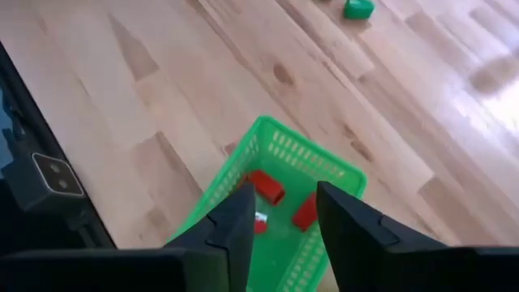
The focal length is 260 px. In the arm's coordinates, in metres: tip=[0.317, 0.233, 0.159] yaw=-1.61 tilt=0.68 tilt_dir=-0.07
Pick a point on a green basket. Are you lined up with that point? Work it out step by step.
Green basket: pixel (274, 150)
Going straight down, the gripper lands at: (271, 215)
Offset right in the picture ~ 0.002 m
Offset up in the picture ~ 0.065 m
Picture right, in the arm's axes = (cos(yaw), sin(yaw)) = (cos(-1.61), sin(-1.61)) = (-0.039, -0.999)
Picture up, in the arm's axes = (-sin(yaw), cos(yaw)) = (0.999, -0.039)
Move = offset right * picture right + offset up * picture up = 0.002 * (-0.039, -0.999) + 0.065 * (0.999, -0.039) = (0.065, -0.005) m
Goal = tip + move = (0.317, 0.233) + (0.065, -0.005) = (0.382, 0.228) m
Distance to move = sqrt(0.065**2 + (-0.005)**2) = 0.065 m
Lined up (within 0.02 m)? 0.065 >= 0.02, so no
